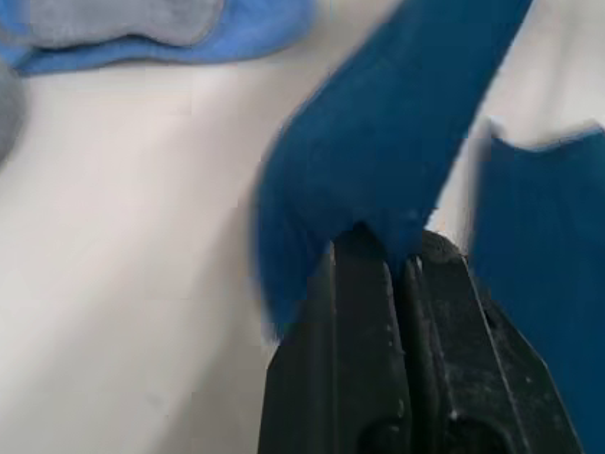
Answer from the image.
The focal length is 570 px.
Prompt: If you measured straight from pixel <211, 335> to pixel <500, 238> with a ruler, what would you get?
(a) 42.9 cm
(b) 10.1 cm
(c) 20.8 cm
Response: b

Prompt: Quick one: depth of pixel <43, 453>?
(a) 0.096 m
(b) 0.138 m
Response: b

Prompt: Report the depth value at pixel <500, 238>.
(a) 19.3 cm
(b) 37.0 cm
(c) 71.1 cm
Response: a

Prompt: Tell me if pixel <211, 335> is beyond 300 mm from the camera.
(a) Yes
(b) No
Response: b

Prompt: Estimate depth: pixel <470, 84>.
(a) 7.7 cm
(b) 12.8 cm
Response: a

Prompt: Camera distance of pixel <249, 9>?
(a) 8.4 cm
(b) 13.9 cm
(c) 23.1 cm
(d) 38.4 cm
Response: c

